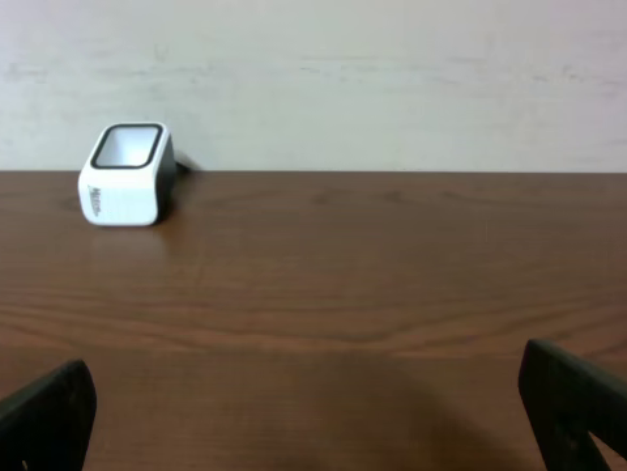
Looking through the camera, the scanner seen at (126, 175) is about 44.6 centimeters away.
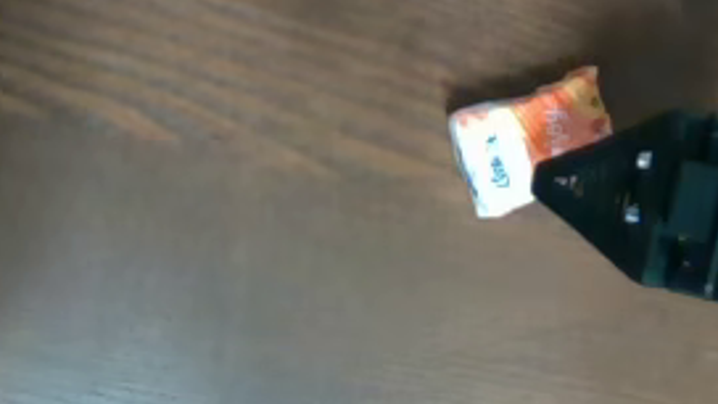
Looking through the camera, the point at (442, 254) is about 42.4 centimeters away.
